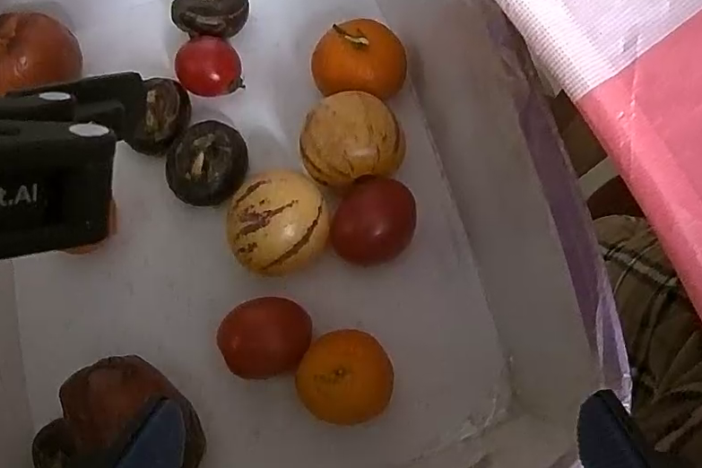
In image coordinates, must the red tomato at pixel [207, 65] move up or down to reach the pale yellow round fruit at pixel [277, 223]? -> down
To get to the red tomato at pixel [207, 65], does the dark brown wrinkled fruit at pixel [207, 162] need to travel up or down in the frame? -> up
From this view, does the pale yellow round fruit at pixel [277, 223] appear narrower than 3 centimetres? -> no
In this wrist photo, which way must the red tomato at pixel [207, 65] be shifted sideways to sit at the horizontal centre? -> right
